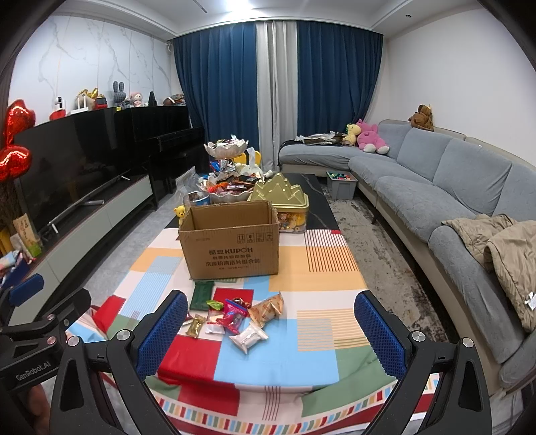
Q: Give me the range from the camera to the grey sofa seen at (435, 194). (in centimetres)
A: 101.9 cm
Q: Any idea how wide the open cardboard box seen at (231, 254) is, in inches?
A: 9.0 in
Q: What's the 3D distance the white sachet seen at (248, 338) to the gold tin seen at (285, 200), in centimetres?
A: 44.0 cm
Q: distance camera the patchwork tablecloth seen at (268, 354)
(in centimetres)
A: 34.1 cm
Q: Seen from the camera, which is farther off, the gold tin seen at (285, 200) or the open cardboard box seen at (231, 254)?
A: The gold tin
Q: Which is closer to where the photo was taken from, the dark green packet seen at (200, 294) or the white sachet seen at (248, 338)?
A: The white sachet
